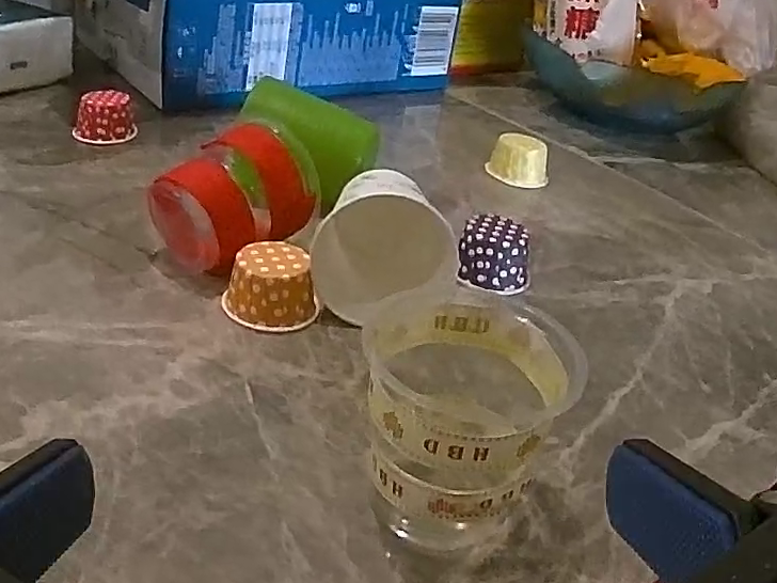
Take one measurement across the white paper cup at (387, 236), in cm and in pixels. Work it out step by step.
True size ≈ 6.8 cm
Edges: (312, 273), (438, 211)
Apparent size = √((438 - 312)² + (273 - 211)²) = 140 px
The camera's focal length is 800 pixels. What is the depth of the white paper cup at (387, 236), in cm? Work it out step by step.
Distance = focal length · true size / apparent size = 800 · 6.8 / 140 = 38.9 cm
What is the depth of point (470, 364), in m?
0.282
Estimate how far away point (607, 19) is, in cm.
70.3
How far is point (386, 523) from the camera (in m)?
0.288
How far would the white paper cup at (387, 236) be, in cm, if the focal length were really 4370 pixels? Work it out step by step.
Distance = focal length · true size / apparent size = 4370 · 6.8 / 140 = 212.3 cm
